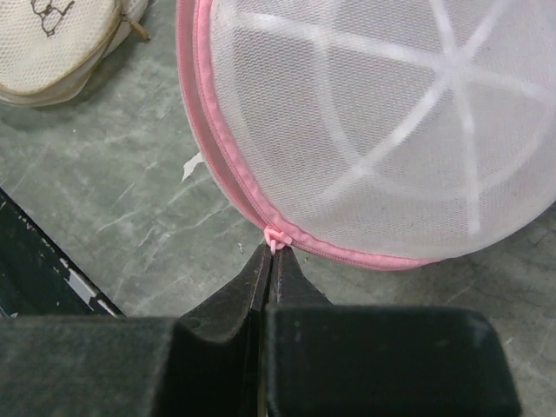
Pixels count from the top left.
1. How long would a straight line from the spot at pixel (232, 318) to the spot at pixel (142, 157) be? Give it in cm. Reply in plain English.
In the real scene, the spot at pixel (232, 318) and the spot at pixel (142, 157) are separated by 24.9 cm, point to point.
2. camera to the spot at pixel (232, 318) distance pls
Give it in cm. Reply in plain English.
The spot at pixel (232, 318) is at a depth of 7.7 cm.
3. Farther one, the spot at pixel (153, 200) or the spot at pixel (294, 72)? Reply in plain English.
Of the spot at pixel (153, 200) and the spot at pixel (294, 72), the more distant from the viewpoint is the spot at pixel (153, 200).
